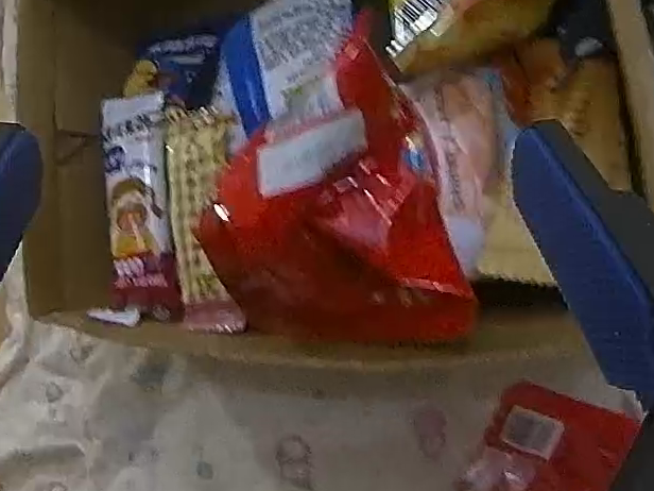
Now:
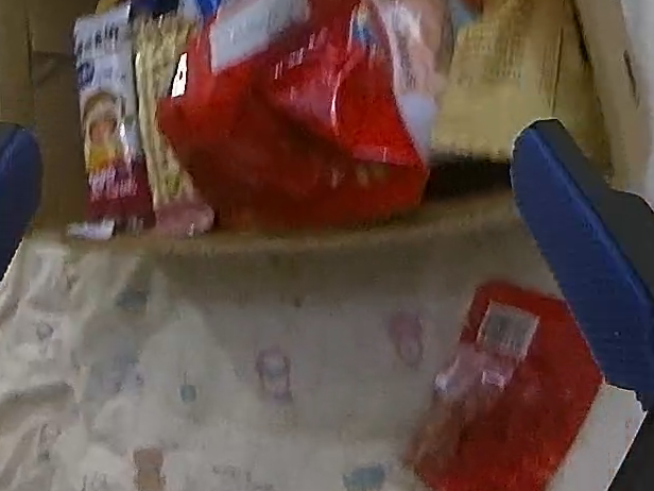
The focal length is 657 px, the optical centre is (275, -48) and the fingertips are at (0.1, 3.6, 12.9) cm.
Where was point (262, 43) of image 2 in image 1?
[315, 175]
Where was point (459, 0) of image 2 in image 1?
[509, 116]
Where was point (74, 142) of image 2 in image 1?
[100, 225]
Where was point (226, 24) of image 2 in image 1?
[277, 151]
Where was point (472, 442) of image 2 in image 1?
out of view
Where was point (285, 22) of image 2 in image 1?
[340, 154]
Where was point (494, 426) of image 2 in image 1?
out of view
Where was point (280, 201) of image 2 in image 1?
[317, 315]
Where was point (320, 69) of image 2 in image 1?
[370, 197]
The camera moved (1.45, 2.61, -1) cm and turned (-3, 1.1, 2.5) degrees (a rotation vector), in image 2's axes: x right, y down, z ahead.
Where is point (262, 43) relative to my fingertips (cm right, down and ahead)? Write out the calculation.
Match in image 1: (315, 175)
Lens distortion: too large to triangulate
Depth by eye ≈ 19.4 cm
Right of the camera = (x − centre x) × depth / focal length = (262 − 275) × 19.4 / 657 = -0.4 cm
Down from the camera = (y − centre y) × depth / focal length = (43 − (-48)) × 19.4 / 657 = 2.7 cm
From the fingertips = (right, down, depth) − fingertips = (-0.4, 2.7, 19.4) − (0.1, 3.6, 12.9) = (-0.5, -0.9, 6.5) cm
If I closed now, would that point be between the fingertips? no
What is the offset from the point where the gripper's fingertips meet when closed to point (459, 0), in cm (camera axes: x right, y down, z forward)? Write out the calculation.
Match in image 1: (509, 116)
Lens distortion: too large to triangulate
Depth by eye ≈ 23.1 cm
Right of the camera = (x − centre x) × depth / focal length = (459 − 275) × 23.1 / 657 = 6.5 cm
Down from the camera = (y − centre y) × depth / focal length = (0 − (-48)) × 23.1 / 657 = 1.7 cm
From the fingertips = (right, down, depth) − fingertips = (6.5, 1.7, 23.1) − (0.1, 3.6, 12.9) = (6.4, -1.9, 10.2) cm
If I closed now, would that point be between the fingertips? no
